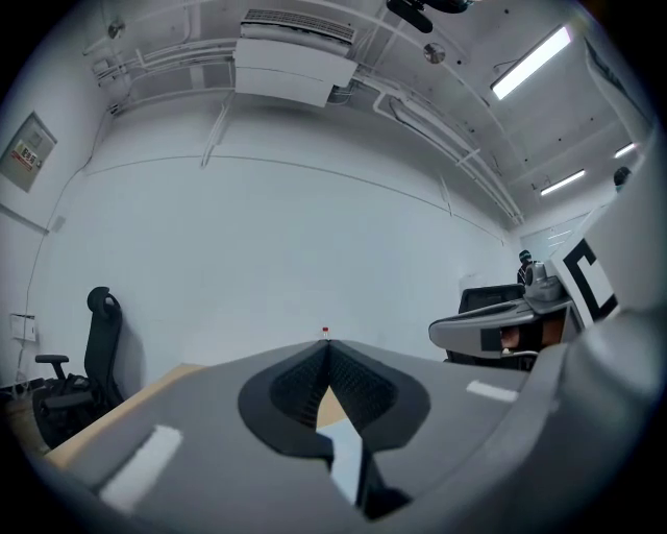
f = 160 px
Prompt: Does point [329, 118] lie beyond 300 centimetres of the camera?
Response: no

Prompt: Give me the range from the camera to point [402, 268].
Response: 121.6 centimetres

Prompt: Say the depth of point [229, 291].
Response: 77.2 centimetres

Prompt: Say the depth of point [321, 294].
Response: 94.7 centimetres

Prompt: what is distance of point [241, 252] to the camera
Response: 83.7 centimetres

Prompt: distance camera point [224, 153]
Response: 91.3 centimetres

